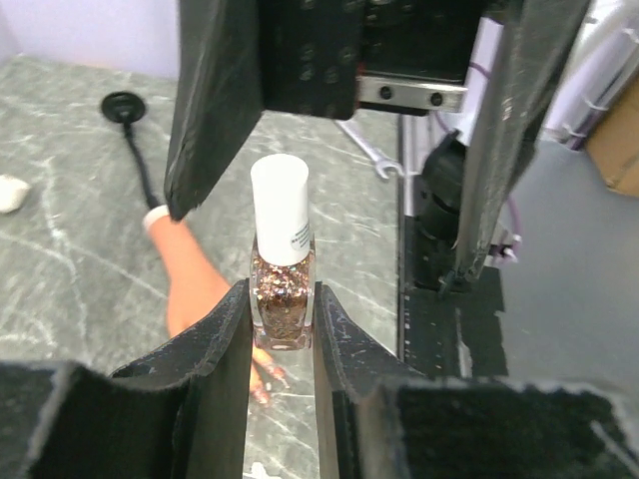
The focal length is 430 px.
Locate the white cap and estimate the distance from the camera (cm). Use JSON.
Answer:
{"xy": [280, 205], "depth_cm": 11.5}

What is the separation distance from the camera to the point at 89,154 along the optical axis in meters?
0.621

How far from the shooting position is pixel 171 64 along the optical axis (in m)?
0.761

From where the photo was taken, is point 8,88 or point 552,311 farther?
point 8,88

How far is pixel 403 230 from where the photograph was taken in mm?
595

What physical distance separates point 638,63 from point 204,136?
75.8cm

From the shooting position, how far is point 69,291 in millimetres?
483

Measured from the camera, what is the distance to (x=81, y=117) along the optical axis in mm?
671

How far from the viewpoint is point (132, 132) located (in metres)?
0.658

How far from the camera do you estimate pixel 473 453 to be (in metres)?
0.030

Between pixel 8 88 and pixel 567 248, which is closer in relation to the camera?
pixel 567 248

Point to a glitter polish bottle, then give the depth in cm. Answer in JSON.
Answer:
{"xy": [283, 299], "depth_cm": 13.0}

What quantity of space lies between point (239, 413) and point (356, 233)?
1.620 feet

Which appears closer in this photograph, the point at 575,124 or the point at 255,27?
the point at 255,27

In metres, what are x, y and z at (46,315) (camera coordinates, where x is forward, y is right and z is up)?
(0.462, -0.302, -0.084)

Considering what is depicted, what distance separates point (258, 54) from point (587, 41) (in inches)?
15.46

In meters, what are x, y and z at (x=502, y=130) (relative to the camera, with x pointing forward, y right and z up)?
(0.105, 0.044, 0.026)

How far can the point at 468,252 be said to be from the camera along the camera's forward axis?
10.9cm

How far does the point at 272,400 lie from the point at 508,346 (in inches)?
11.00
